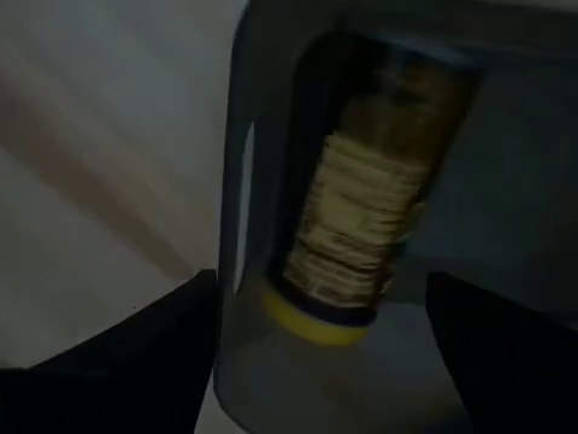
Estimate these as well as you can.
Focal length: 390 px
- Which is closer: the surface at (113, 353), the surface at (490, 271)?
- the surface at (113, 353)
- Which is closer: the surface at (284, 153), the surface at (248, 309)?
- the surface at (284, 153)
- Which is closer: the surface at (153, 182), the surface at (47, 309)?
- the surface at (153, 182)
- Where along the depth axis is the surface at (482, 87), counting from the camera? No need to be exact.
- 0.16m
